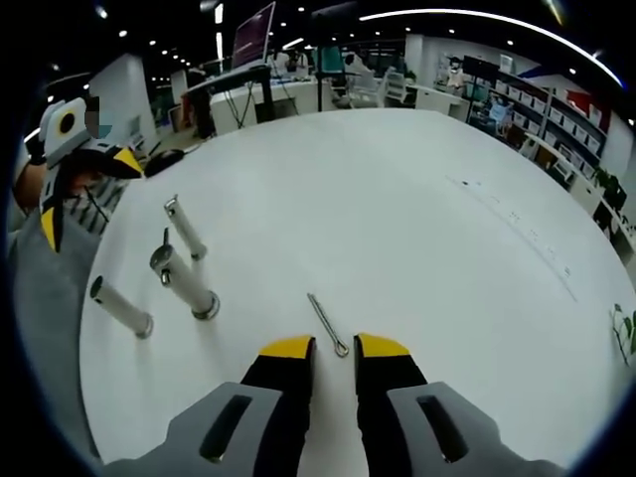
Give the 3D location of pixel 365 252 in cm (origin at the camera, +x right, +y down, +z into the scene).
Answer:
(3.2, 0.9, 18.1)

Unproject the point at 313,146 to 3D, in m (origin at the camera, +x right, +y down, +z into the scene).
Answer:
(-0.026, -0.174, 0.352)

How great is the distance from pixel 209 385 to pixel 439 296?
0.184 metres

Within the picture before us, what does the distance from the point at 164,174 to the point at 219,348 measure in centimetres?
40.8

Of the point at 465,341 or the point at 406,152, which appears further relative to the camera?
the point at 406,152

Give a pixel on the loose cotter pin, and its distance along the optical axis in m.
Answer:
(324, 320), 0.139 m

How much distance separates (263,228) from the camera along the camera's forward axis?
0.673ft

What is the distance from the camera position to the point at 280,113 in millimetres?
1709

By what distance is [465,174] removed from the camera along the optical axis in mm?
296

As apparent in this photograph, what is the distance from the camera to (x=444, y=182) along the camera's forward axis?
27.0cm

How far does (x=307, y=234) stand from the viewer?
198mm

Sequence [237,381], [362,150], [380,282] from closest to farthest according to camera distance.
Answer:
[237,381], [380,282], [362,150]

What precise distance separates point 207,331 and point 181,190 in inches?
10.07

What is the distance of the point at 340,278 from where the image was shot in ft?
0.536

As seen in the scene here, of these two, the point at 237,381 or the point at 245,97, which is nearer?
the point at 237,381

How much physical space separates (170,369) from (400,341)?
17.3 cm

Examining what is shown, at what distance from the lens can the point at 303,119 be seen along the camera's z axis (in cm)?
49.7

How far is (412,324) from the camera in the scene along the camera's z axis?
0.135m
